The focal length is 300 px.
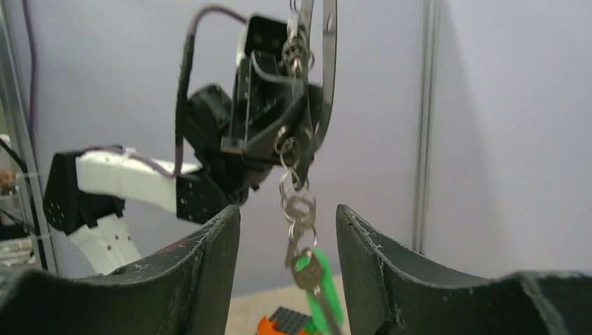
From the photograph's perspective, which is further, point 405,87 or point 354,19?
point 405,87

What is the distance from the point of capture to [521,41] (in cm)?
65.9

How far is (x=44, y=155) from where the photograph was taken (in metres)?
0.65

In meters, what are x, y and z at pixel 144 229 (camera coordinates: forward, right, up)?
(0.744, -0.375, -0.148)

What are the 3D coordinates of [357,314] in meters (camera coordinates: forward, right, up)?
(0.102, 0.021, -0.049)

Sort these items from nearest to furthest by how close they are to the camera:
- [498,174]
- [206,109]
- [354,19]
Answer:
[206,109] < [498,174] < [354,19]

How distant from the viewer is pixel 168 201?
368 millimetres

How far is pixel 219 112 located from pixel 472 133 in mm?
720

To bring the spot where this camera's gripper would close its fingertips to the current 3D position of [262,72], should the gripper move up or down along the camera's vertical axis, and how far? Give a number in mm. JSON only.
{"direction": "up", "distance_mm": 100}

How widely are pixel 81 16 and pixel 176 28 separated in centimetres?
18.8

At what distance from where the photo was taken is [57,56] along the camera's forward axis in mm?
626

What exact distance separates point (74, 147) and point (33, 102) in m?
0.12

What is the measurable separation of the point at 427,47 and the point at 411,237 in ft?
1.97

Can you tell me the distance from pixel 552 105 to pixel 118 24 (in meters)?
0.93

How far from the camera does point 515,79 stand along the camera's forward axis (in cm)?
67.6

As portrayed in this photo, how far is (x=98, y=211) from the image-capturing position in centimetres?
44.9

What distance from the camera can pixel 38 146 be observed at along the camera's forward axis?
641mm

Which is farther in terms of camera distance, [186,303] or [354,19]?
[354,19]

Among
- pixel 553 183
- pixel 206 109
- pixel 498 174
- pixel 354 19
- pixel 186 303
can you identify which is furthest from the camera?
pixel 354 19

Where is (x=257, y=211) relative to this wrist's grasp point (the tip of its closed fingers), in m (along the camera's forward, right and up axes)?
(0.677, -0.102, -0.095)

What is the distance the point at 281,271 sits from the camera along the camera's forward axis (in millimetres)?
876

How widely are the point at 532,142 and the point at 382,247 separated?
2.458 feet

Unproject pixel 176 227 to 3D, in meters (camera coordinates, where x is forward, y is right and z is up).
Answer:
(0.766, -0.305, -0.147)

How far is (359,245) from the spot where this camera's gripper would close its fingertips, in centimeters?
5.5

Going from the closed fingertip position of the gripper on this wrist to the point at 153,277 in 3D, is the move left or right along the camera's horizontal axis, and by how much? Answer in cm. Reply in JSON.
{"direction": "left", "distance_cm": 2.6}

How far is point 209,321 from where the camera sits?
94 millimetres

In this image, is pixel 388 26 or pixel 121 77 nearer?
pixel 121 77
